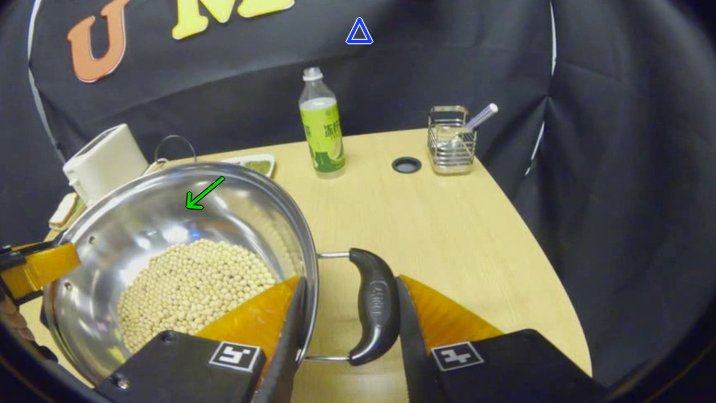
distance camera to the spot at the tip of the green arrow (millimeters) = 223
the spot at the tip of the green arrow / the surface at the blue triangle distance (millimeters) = 600
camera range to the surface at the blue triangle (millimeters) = 533
